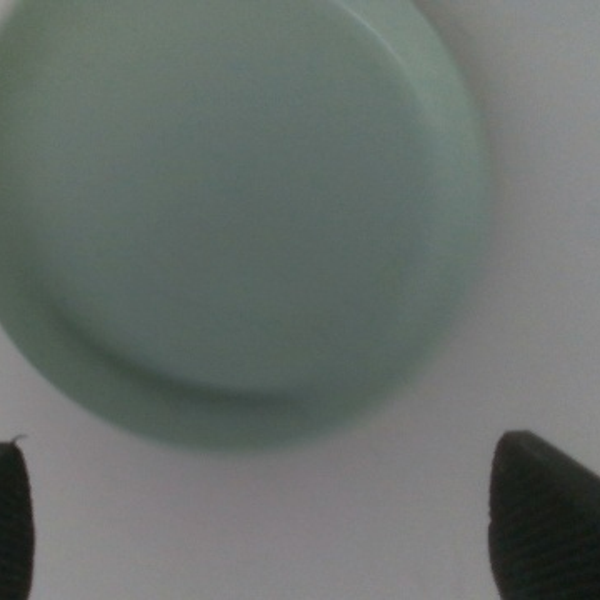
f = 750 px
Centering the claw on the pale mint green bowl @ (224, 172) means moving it 0.009m to the left and 0.012m up.
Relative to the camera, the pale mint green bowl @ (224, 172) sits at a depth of 0.278m.
